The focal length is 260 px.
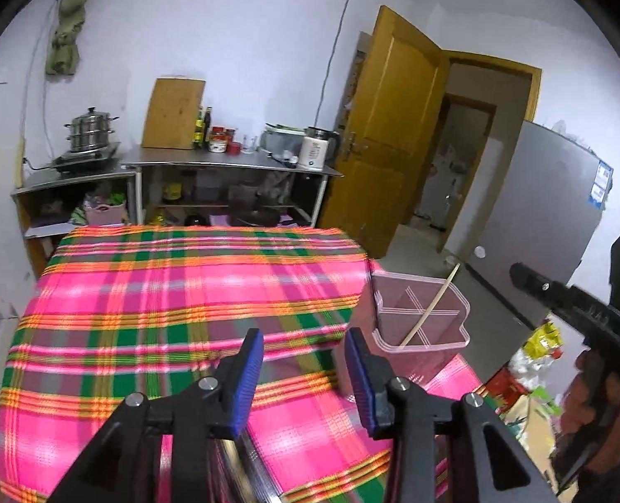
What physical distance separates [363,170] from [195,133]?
109.0 cm

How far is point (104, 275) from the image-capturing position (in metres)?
0.345

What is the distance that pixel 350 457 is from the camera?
0.213 metres

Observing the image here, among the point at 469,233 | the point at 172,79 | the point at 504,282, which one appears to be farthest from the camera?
the point at 469,233

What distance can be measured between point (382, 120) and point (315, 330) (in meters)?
1.544

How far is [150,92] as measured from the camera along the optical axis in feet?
3.435

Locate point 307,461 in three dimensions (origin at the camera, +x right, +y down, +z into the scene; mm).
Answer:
(-1, 221, 201)

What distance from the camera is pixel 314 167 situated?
134.6 cm

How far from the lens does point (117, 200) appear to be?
0.929m

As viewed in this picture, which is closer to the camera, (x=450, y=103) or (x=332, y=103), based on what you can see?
(x=332, y=103)

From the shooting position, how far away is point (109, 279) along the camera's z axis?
34.2 cm

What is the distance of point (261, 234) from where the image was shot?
612 millimetres

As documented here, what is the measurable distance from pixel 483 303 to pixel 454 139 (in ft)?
10.002

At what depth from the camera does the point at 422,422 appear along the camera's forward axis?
0.056 metres

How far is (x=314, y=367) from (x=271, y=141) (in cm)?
144.2

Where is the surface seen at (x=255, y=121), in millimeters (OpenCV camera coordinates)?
(-341, -845, 1464)

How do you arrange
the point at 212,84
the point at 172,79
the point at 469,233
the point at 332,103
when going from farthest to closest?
the point at 469,233, the point at 332,103, the point at 212,84, the point at 172,79

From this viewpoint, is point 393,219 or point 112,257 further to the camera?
point 393,219

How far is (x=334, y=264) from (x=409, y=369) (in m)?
0.325

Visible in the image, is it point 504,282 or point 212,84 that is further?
point 212,84

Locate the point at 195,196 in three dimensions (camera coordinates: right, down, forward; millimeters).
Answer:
(-692, -346, 1414)

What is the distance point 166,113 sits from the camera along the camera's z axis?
3.724 feet

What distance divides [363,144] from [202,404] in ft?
5.469
